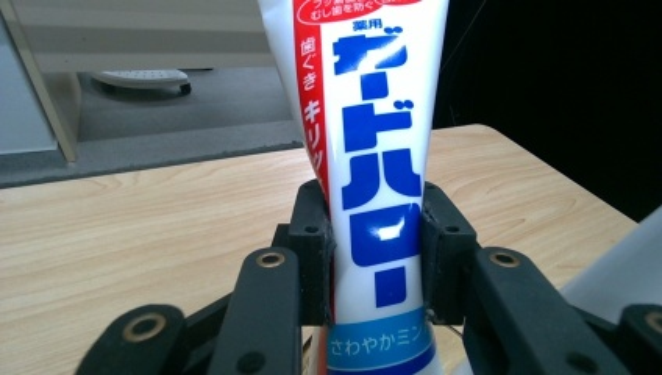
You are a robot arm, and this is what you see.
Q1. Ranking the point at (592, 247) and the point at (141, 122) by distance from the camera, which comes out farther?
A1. The point at (141, 122).

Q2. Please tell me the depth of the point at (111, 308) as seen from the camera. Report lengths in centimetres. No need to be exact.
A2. ~22 cm.

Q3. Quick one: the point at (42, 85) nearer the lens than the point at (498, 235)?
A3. No.

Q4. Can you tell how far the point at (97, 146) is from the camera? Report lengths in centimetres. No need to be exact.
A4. ~122 cm.

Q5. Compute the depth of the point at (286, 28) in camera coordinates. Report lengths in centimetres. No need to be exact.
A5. ~9 cm.

